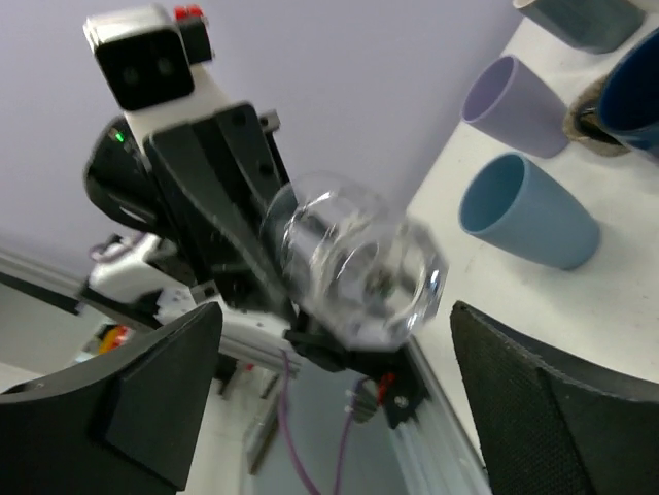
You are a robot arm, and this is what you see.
Which way in the image, up or down, should the robot move the lavender cup located at (511,105) to put it at the light blue cup located at (516,208)?

down

is the light blue cup located at (516,208) more than 20 cm across
(yes/no)

no

To be centred horizontally in the shot, must the light blue cup located at (516,208) move to the right or to the left?

left

